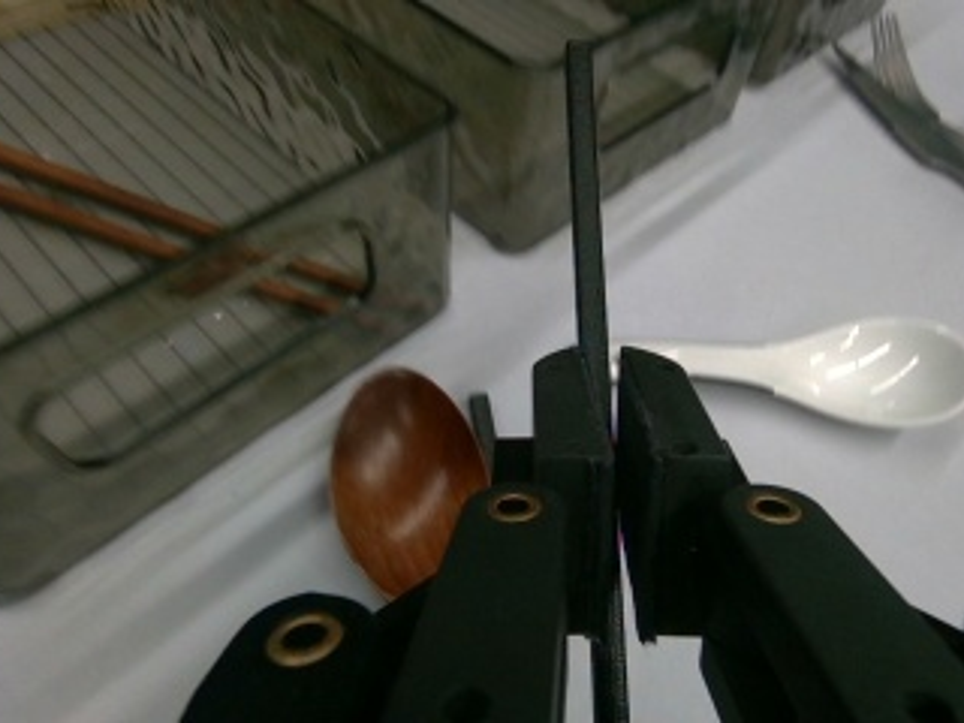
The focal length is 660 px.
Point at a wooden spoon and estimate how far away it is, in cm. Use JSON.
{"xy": [411, 468], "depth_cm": 18.0}
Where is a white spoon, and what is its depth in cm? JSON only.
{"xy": [884, 372], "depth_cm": 22.0}
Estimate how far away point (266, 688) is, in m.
0.05
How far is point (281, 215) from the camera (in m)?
0.14
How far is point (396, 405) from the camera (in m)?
0.19
